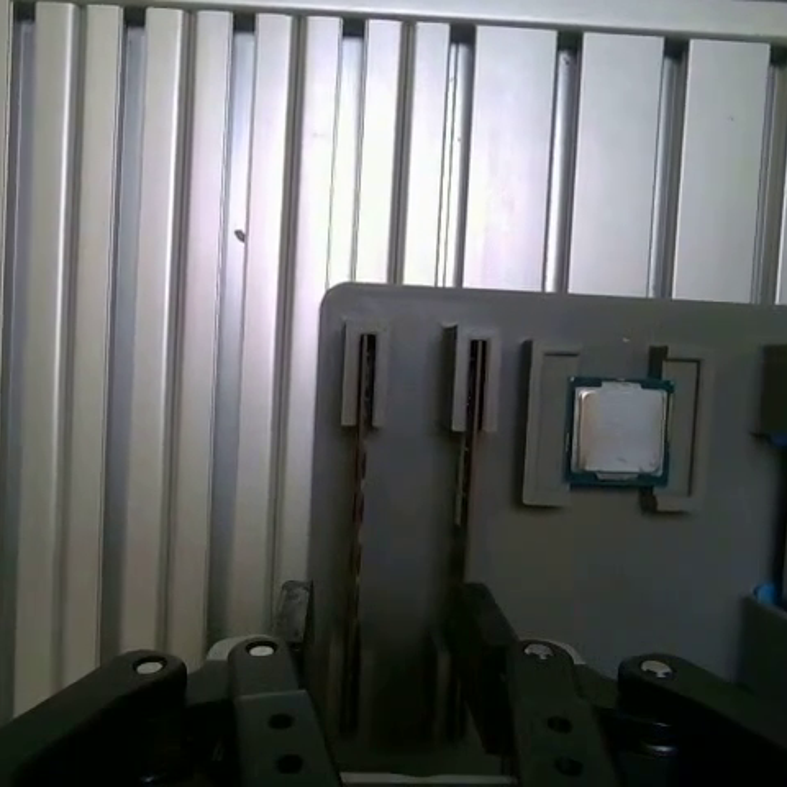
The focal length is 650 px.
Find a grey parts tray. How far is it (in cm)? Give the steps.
Pixel: (620, 573)
Edges: (314, 508), (781, 532)
Size in the image = √((781 − 314)² + (532 − 508)²) = 468 px
Actual size ≈ 17.1 cm
Distance from the camera = focal length × actual size / size in the image = 650 × 17.1 / 468 = 23.8 cm
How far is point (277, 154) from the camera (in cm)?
23.4
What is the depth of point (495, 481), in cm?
23.2
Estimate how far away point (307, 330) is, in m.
0.24
